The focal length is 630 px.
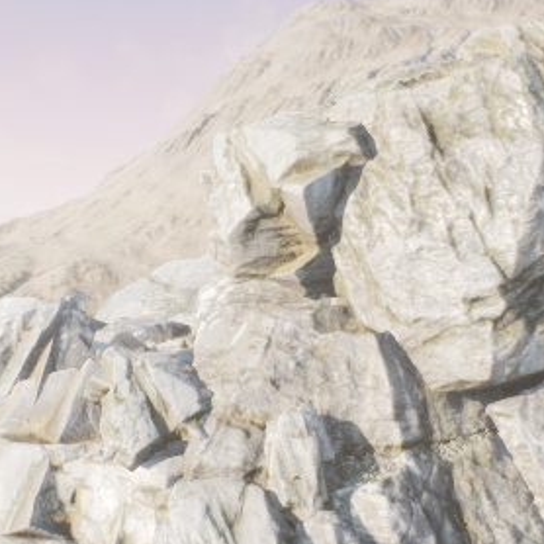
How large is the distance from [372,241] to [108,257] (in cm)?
3254

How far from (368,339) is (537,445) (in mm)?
7526

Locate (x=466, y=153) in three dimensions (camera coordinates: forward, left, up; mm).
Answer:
(29143, -8164, 5139)

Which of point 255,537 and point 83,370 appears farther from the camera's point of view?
point 83,370

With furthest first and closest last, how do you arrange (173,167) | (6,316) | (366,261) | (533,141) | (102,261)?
(173,167) > (102,261) > (6,316) > (366,261) > (533,141)

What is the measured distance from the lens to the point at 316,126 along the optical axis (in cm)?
3334

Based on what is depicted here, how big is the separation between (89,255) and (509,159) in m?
39.1

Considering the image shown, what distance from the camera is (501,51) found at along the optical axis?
106 ft

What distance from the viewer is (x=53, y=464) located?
2578 centimetres

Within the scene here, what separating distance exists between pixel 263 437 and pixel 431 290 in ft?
31.5

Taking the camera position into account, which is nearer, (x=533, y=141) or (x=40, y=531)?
(x=40, y=531)

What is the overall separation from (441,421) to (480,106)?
45.3 feet

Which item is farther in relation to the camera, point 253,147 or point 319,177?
point 253,147

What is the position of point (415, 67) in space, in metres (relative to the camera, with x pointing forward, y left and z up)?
(34.84, -7.22, 10.75)

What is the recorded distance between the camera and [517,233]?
89.2 ft

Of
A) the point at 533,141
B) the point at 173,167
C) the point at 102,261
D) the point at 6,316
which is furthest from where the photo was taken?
the point at 173,167

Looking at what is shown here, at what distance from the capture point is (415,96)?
31541mm

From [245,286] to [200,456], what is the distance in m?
10.5

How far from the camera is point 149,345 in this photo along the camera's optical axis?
3133cm

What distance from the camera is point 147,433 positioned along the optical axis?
85.6ft

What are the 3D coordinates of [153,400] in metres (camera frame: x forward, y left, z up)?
(27.24, 5.38, -5.70)

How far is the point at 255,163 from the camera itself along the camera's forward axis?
3396 centimetres

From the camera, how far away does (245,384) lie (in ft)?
91.9
